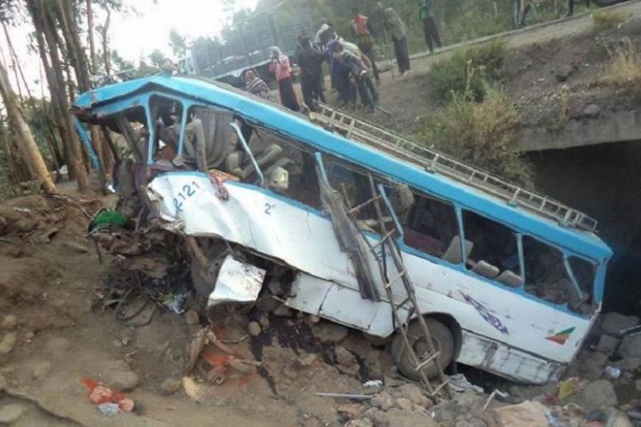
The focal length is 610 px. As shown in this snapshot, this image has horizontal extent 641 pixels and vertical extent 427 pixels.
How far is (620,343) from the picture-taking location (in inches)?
326

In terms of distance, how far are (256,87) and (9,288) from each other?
635 centimetres

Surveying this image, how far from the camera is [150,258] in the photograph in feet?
20.2

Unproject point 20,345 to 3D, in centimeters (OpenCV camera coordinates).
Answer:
(-281, 124, 570)

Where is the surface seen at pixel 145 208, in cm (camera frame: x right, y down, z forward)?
(-177, -5, 618)

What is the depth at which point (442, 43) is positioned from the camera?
707 inches

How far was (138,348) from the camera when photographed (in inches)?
237

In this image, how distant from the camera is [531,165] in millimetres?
9625

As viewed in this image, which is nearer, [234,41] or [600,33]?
[600,33]

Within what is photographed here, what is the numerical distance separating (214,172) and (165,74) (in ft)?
3.71

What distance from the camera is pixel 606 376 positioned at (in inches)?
300

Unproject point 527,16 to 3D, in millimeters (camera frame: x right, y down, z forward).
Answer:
(5123, -4881, 15086)

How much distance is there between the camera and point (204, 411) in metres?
5.30

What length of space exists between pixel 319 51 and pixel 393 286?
681 cm

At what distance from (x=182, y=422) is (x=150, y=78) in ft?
10.2

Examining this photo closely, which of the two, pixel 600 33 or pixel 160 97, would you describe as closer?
pixel 160 97

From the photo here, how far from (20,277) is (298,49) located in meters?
6.91

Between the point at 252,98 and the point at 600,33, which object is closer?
the point at 252,98

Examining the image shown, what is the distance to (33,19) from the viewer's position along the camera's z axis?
1083 centimetres

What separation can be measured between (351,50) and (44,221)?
19.7 feet

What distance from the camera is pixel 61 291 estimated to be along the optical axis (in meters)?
6.70

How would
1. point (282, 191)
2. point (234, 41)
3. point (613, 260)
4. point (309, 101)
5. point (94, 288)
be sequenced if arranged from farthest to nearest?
point (234, 41) → point (309, 101) → point (613, 260) → point (94, 288) → point (282, 191)

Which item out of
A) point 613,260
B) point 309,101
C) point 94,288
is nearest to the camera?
point 94,288
